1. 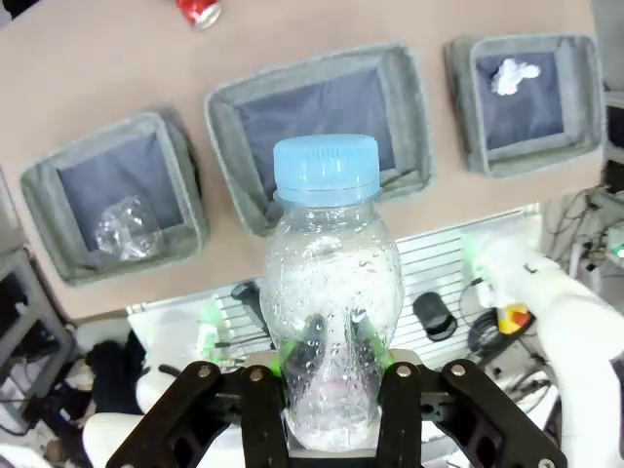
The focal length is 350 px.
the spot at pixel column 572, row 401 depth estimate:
428 mm
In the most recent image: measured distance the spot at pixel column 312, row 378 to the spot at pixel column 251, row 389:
20 mm
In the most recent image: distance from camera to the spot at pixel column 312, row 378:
108 mm
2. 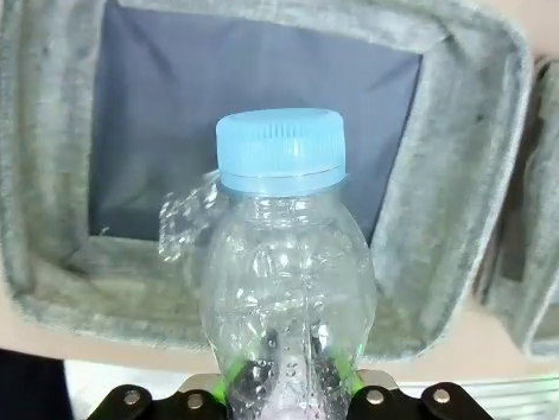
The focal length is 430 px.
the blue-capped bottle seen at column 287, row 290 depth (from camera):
98 mm
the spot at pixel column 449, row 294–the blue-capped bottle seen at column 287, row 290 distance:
194 mm
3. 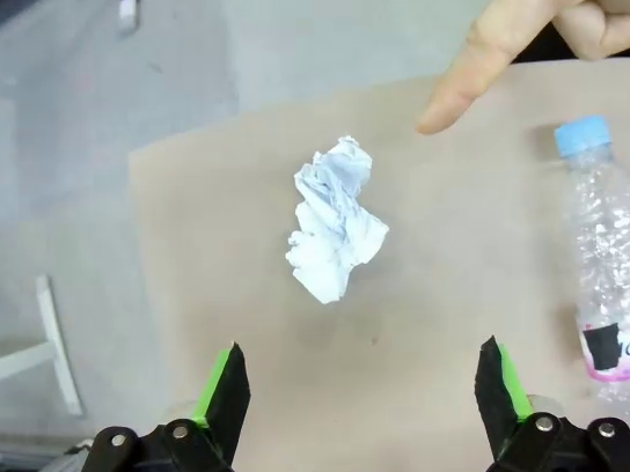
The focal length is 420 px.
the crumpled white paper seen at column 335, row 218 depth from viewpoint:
212 mm
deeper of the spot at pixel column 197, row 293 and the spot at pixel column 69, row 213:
The spot at pixel column 69, row 213
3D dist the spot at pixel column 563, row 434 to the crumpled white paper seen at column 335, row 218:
148 mm
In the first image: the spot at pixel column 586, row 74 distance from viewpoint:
454 mm
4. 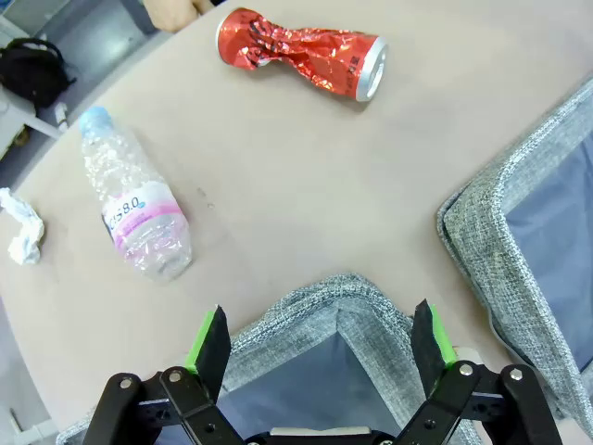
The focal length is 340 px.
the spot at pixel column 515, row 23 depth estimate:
233 mm
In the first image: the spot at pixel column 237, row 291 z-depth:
759 mm
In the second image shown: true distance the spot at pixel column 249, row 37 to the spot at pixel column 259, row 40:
6 mm
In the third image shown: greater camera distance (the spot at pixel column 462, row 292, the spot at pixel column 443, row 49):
The spot at pixel column 443, row 49
